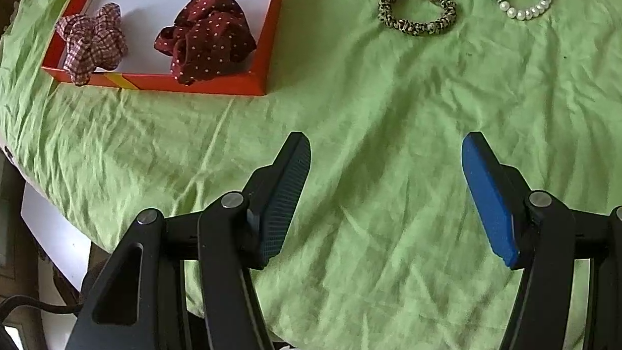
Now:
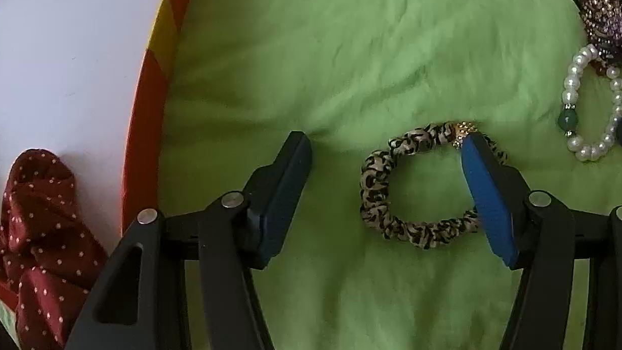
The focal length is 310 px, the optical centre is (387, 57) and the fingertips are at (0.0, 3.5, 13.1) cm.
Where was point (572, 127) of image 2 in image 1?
out of view
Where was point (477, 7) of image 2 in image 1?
out of view
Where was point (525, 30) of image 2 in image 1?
out of view
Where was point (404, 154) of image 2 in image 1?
out of view
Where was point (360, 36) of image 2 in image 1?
out of view
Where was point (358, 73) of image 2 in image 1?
out of view
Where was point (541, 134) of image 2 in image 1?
[480, 0]
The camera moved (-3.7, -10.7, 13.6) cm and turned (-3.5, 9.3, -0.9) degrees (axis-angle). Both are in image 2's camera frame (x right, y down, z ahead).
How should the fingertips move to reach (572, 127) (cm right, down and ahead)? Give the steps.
In image 1: out of view, so can't triangulate
Estimated depth ≈ 14.0 cm
Right of the camera ≈ 9.8 cm
Down from the camera ≈ 3.7 cm
From the fingertips = (right, down, depth) − fingertips = (9.8, 3.7, 14.0) − (0.0, 3.5, 13.1) = (9.8, 0.2, 0.9) cm
Between the fingers? no
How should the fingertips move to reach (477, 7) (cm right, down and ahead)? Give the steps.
In image 1: out of view, so can't triangulate
Estimated depth ≈ 16.2 cm
Right of the camera ≈ 4.9 cm
Down from the camera ≈ -2.7 cm
From the fingertips = (right, down, depth) − fingertips = (4.9, -2.7, 16.2) − (0.0, 3.5, 13.1) = (4.9, -6.2, 3.1) cm
Between the fingers? no
